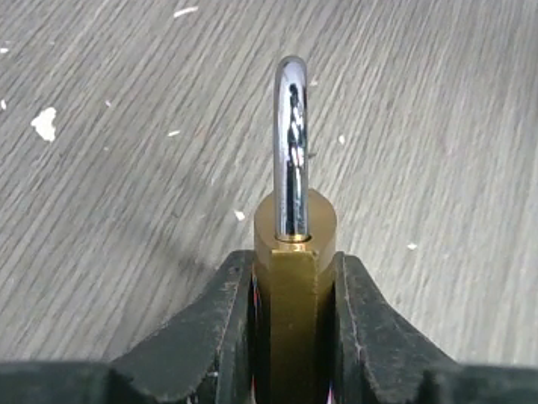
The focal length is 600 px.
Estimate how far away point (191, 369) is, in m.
0.08
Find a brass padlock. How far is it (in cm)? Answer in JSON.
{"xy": [293, 223], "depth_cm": 10.9}
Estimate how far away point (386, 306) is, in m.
0.11
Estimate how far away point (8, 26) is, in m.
0.18
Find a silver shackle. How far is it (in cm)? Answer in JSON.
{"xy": [290, 139], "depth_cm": 10.8}
